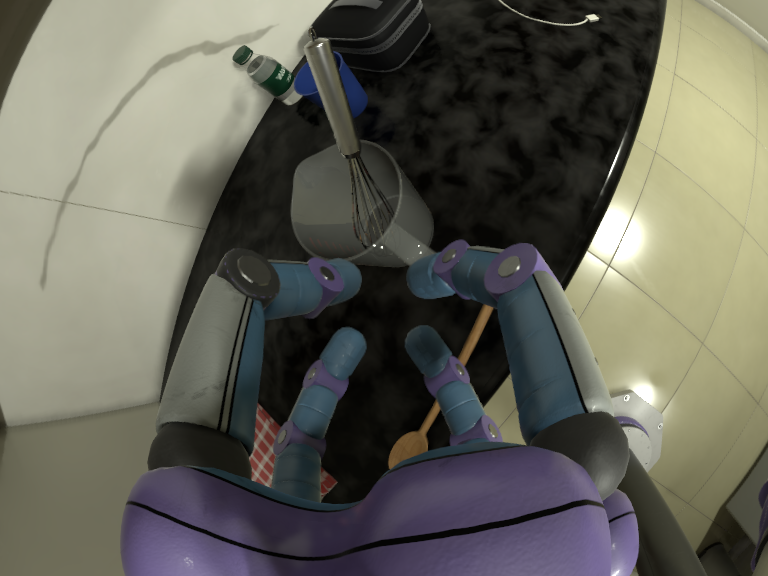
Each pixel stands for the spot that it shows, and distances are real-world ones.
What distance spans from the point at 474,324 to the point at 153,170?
588 mm

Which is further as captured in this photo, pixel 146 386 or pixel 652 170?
pixel 652 170

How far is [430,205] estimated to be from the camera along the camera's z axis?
1.249ft

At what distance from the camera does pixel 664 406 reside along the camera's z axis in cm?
80.5

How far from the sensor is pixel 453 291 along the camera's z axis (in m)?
0.138

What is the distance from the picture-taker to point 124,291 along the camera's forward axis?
1.535 ft

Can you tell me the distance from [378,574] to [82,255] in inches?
25.55

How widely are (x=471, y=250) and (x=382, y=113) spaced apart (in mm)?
392

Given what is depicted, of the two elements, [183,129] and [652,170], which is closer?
[183,129]

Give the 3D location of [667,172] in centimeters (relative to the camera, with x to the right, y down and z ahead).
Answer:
(122.9, -50.1, 82.4)

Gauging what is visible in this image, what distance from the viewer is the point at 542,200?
12.70 inches

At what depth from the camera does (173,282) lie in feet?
1.881

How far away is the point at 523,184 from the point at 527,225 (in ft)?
0.175

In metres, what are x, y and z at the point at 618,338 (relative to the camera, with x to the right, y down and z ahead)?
(0.927, 0.200, 0.929)

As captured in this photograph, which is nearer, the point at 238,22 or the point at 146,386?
the point at 238,22

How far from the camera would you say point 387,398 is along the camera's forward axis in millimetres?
395

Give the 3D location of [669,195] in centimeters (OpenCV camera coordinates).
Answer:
(121.2, -39.3, 82.7)

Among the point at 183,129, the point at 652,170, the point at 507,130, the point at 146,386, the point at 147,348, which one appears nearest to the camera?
the point at 507,130

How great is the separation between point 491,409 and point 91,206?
1398 millimetres

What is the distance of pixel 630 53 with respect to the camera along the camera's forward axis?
250 millimetres

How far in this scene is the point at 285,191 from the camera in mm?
485

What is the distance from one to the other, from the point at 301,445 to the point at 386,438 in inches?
11.71

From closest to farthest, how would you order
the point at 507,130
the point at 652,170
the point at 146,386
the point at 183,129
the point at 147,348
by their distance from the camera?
the point at 507,130, the point at 183,129, the point at 147,348, the point at 146,386, the point at 652,170
